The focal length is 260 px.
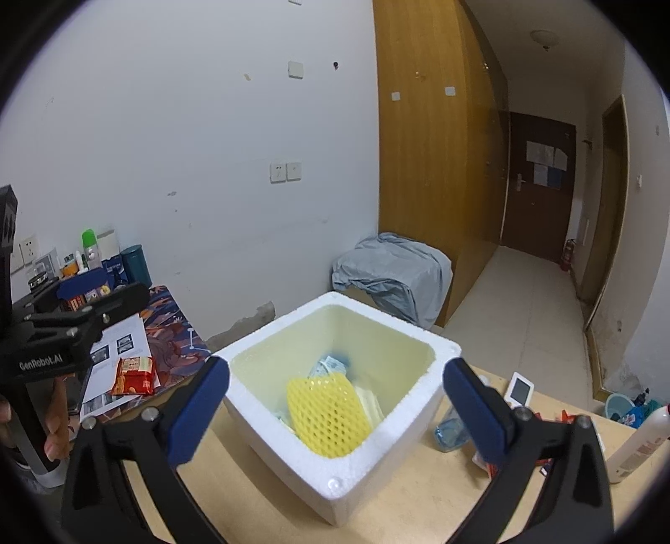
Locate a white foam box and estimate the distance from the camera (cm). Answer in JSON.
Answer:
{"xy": [335, 473], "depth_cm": 12.4}

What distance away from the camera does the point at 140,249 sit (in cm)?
66.5

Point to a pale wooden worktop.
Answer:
(418, 506)

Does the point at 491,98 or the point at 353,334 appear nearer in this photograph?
the point at 353,334

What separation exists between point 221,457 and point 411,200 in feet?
5.203

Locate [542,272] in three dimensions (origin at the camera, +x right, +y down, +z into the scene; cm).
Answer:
(260.1, -15.9, 244.7)

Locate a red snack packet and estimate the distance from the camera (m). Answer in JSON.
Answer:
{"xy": [134, 376], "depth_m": 0.337}

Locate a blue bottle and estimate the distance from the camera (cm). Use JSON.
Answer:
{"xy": [452, 431], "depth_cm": 25.4}

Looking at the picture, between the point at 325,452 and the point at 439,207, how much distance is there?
58.55 inches

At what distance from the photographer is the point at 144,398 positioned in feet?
1.062

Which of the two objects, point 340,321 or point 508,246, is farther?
point 508,246

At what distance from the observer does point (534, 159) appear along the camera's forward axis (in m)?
2.415

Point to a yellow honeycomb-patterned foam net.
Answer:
(328, 414)

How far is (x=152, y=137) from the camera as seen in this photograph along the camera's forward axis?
0.603m

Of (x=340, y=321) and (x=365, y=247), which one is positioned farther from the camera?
(x=365, y=247)

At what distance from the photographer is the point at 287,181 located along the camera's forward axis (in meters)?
1.101

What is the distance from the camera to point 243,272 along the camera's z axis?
3.564ft

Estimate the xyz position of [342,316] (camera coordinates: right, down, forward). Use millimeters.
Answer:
(8, 38, 300)

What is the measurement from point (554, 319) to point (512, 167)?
2.317 metres

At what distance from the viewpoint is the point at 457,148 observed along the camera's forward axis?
1164 mm

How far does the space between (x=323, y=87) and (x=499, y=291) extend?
7.270 feet

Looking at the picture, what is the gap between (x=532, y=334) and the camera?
4.915ft
